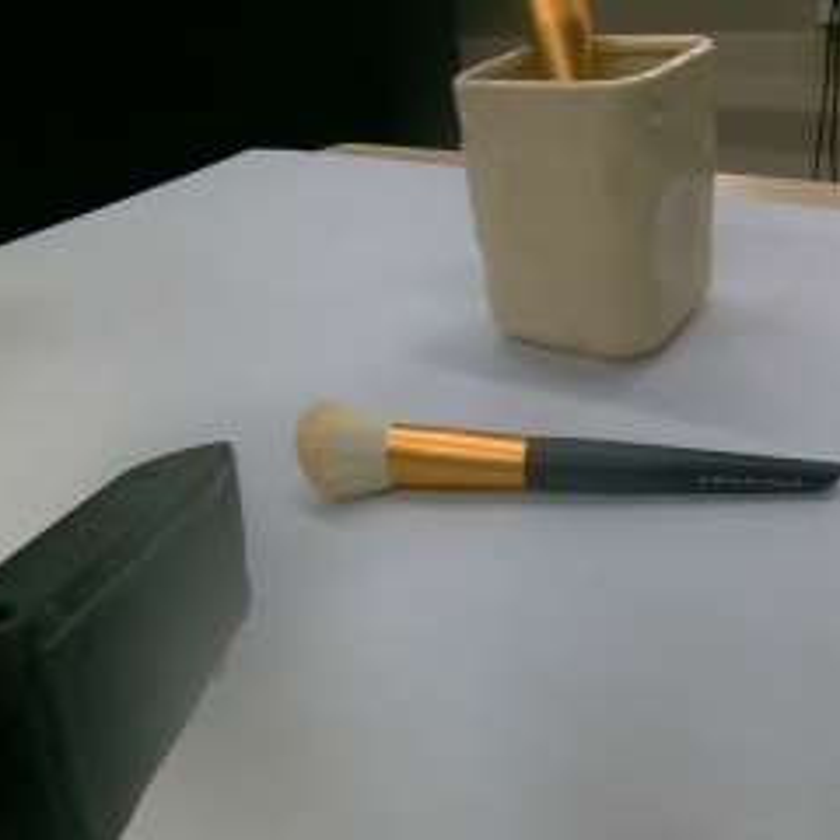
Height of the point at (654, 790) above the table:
0.000 meters
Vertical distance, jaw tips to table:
0.091 meters
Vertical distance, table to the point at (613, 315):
0.025 meters
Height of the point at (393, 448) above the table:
0.017 meters
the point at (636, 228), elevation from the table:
0.058 meters
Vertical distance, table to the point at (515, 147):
0.087 meters
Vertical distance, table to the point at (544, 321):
0.016 meters
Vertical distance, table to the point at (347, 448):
0.020 meters
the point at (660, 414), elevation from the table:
0.000 meters
